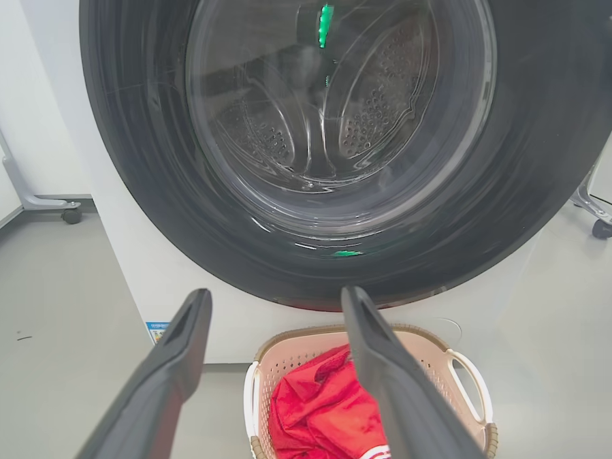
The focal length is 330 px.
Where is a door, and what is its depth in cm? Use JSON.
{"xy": [143, 169], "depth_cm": 35.8}
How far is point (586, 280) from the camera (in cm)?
75.3
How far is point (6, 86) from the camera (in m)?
0.82
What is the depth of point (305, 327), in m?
0.51
